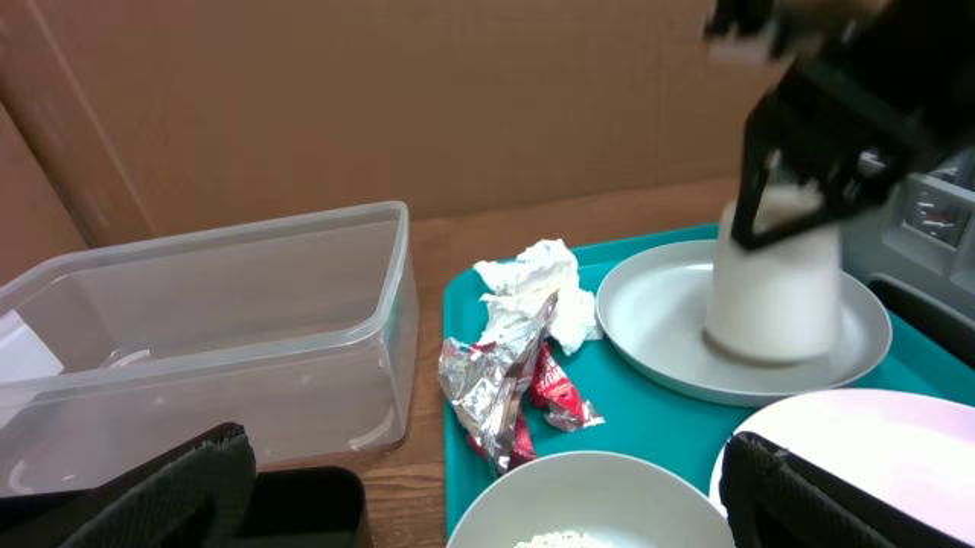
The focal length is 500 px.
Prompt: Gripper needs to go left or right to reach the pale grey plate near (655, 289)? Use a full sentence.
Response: Relative to my fingers, the pale grey plate near (655, 289) is on my right.

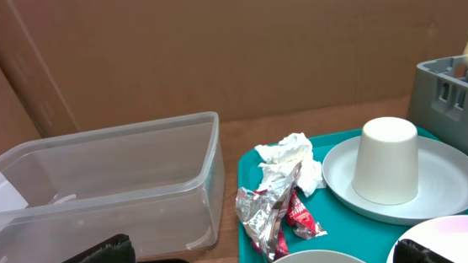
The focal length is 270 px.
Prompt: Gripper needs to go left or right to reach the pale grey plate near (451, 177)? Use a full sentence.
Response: Relative to my fingers, the pale grey plate near (451, 177) is on my right.

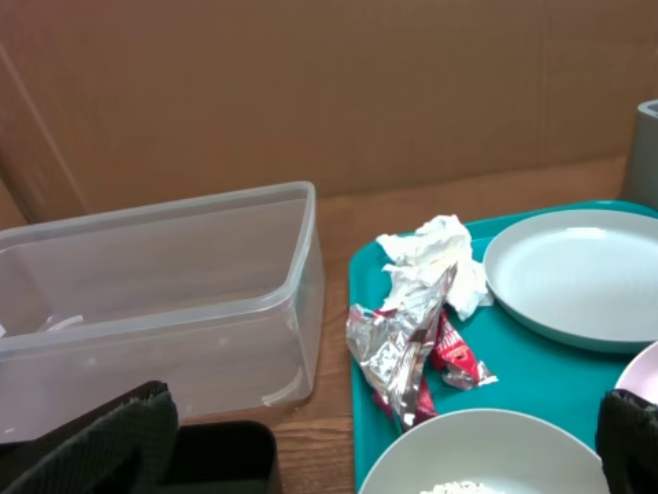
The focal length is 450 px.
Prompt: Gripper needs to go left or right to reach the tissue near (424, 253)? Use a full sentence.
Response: Relative to my fingers, the tissue near (424, 253) is on my right.

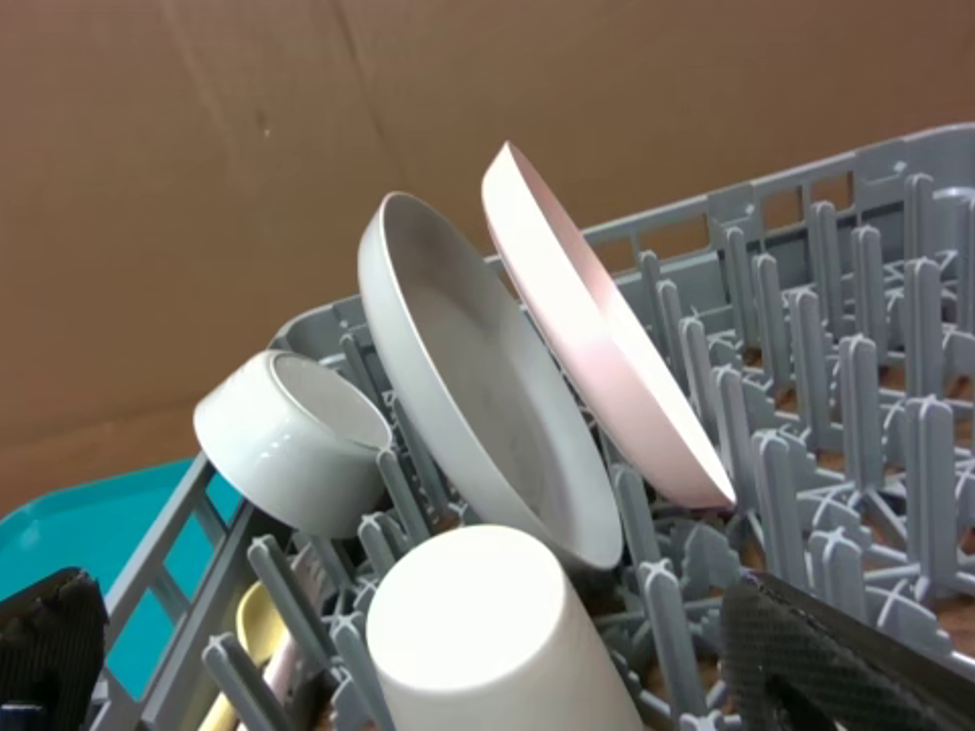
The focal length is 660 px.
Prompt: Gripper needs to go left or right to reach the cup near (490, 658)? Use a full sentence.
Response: Relative to my fingers, the cup near (490, 658) is on my right.

